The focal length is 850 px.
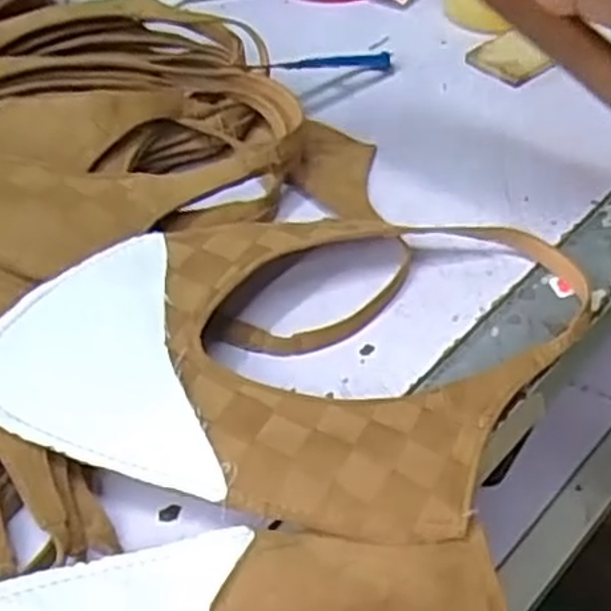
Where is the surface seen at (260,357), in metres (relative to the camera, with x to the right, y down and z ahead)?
(-0.020, 0.025, 0.396)

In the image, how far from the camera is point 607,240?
433 mm

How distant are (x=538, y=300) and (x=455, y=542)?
0.136m

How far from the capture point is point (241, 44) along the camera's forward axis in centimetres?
52.9

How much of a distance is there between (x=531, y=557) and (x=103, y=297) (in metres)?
0.520

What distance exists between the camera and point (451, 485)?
0.333m

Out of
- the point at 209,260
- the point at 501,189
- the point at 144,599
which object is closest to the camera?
the point at 144,599

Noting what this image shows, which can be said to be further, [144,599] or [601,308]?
[601,308]

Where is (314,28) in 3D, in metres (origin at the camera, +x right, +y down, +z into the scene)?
(0.008, -0.194, 0.616)

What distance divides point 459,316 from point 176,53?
0.845 ft

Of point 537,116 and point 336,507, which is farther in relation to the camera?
point 537,116

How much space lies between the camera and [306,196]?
0.468m

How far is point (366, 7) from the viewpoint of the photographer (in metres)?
0.610

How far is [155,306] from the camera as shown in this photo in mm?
366

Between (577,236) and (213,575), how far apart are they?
0.255 meters

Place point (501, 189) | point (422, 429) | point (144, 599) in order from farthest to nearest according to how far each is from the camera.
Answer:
point (501, 189) > point (422, 429) > point (144, 599)

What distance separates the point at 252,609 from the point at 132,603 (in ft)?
0.139

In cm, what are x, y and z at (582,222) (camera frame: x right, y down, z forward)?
(14.6, -4.3, 44.2)

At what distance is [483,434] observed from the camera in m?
0.349

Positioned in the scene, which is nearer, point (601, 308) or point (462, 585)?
point (462, 585)

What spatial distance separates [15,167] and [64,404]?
0.134 metres

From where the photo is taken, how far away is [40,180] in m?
0.410

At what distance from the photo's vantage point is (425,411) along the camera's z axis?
35.1 centimetres
